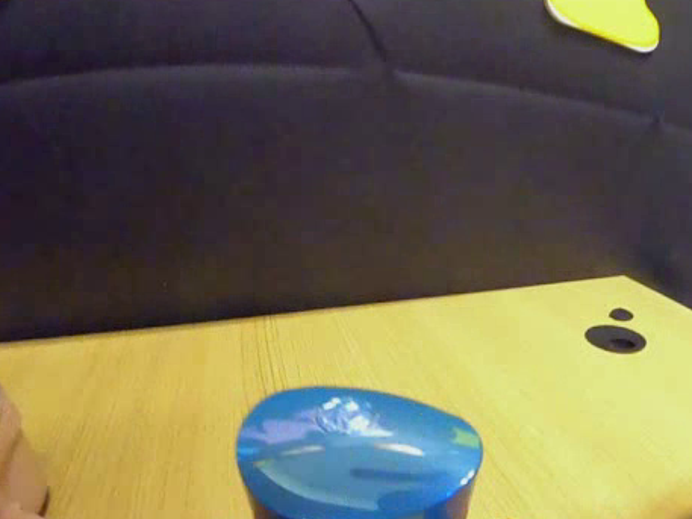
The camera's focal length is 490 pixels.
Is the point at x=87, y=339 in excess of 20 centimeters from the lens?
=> Yes
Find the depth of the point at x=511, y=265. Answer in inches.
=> 17.2 inches
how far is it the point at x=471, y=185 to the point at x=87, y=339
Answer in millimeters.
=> 360 millimeters
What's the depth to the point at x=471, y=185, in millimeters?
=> 388 millimeters
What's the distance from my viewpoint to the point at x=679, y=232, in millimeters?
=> 446 millimeters
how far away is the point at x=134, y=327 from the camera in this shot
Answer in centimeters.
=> 38.7 centimeters
